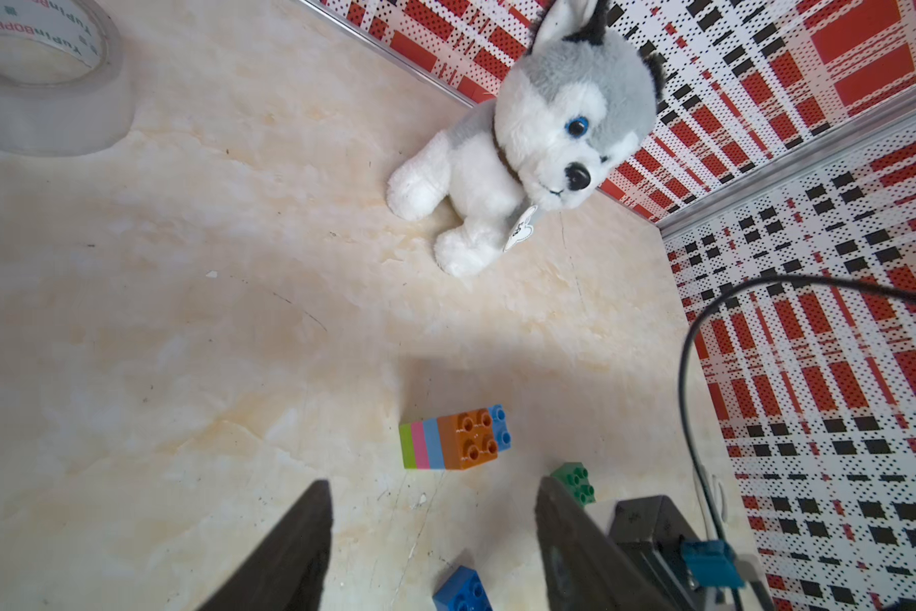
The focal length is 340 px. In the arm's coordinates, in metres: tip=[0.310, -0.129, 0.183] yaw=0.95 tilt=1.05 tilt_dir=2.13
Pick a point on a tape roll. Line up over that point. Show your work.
Tape roll: pixel (73, 117)
Where the gripper would land: (287, 488)
Error right in the picture ≈ -0.161 m
Error up in the picture ≈ 0.181 m
Picture right, in the arm's axes = (cos(yaw), sin(yaw)) = (cos(0.95), sin(0.95)) = (0.582, 0.813)
Picture up, in the arm's axes = (-sin(yaw), cos(yaw)) = (-0.813, 0.582)
Move = error right * picture right + error up * picture up = -0.161 * (0.582, 0.813) + 0.181 * (-0.813, 0.582) = (-0.241, -0.026) m
New position = tip + move = (0.310, -0.129) + (-0.241, -0.026) = (0.069, -0.155) m
Length of the move = sqrt((-0.241)^2 + (-0.026)^2) = 0.242 m
Already lined up (within 0.02 m)? 0.242 >= 0.02, so no
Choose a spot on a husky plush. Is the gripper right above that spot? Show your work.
Husky plush: pixel (534, 147)
Where the gripper would land: (287, 488)
Error right in the picture ≈ 0.100 m
Error up in the picture ≈ 0.209 m
Picture right, in the arm's axes = (cos(yaw), sin(yaw)) = (cos(0.95), sin(0.95)) = (0.582, 0.813)
Picture up, in the arm's axes = (-sin(yaw), cos(yaw)) = (-0.813, 0.582)
Move = error right * picture right + error up * picture up = 0.100 * (0.582, 0.813) + 0.209 * (-0.813, 0.582) = (-0.112, 0.203) m
New position = tip + move = (0.310, -0.129) + (-0.112, 0.203) = (0.198, 0.074) m
Length of the move = sqrt((-0.112)^2 + 0.203^2) = 0.232 m
Lined up (within 0.02 m)? 0.232 >= 0.02, so no
